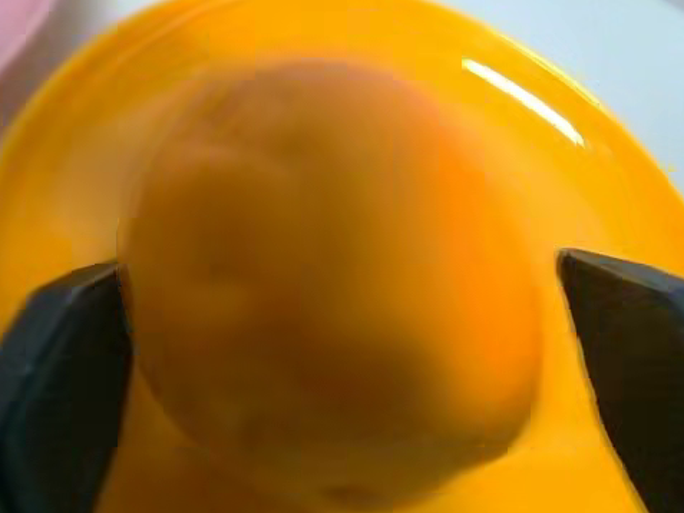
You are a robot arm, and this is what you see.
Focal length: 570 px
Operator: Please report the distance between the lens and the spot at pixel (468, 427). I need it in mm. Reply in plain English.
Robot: Close to 88 mm.
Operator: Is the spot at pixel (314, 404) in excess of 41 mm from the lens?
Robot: yes
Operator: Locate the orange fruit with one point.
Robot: (321, 328)
